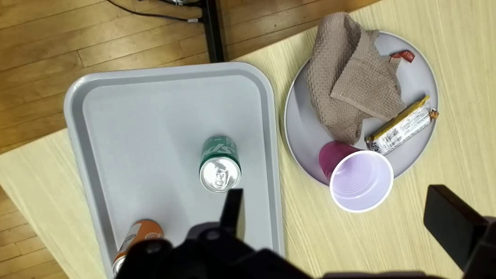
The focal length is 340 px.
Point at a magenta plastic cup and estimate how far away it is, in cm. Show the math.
Location: (357, 178)
Edge pixels: (322, 171), (390, 189)
Span in the image = sqrt((390 - 322)^2 + (189 - 171)^2) = 70 px
Physical span ≈ 10.1 cm
Depth = focal length * physical span / span in the image = 340 * 10.1 / 70 = 49.1 cm
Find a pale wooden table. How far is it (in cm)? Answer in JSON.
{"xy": [494, 115], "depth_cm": 60.5}
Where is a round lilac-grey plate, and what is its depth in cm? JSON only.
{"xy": [416, 86], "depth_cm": 55.7}
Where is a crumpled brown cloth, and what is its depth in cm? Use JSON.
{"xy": [358, 78], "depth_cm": 47.3}
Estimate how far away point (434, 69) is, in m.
0.56
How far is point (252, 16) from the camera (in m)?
1.18
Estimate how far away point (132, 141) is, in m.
0.52
